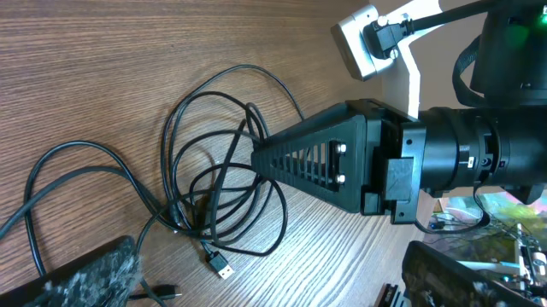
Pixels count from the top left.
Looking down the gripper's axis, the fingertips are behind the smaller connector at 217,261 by 12.0 cm.
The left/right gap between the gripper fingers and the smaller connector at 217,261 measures 5.3 cm to the left.
